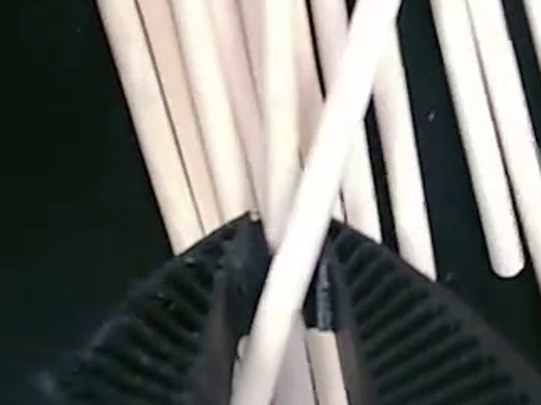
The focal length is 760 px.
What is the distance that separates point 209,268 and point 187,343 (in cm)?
1.6

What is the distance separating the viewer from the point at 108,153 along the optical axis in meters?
0.135

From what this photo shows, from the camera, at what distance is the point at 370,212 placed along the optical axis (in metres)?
0.139

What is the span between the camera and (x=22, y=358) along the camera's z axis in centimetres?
14.4

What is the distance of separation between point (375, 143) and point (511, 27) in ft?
0.106

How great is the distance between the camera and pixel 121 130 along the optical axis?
5.26 inches

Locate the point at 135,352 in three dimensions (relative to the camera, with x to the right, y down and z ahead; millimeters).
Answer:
(-17, 19, 103)

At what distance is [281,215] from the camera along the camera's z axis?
0.128 m

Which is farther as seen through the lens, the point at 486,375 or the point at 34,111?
the point at 34,111

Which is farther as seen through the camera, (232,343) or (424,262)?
(424,262)

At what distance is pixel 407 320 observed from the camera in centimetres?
10.6

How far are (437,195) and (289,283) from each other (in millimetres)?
34

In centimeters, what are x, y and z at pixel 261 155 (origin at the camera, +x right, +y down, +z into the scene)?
(-0.2, -0.8, 13.2)

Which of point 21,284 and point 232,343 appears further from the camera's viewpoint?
point 21,284

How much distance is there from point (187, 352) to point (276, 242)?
3.2 centimetres

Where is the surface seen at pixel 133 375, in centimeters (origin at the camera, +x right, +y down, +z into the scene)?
(-1.7, 2.1, 9.9)

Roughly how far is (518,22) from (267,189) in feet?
0.177

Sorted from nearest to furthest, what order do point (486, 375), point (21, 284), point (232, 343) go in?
point (486, 375)
point (232, 343)
point (21, 284)

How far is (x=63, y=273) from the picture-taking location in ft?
0.460

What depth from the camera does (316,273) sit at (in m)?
0.127

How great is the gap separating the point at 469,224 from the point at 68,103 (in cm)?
7.6

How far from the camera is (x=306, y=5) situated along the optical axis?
0.422 ft

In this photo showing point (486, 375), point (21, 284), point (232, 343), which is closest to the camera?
point (486, 375)
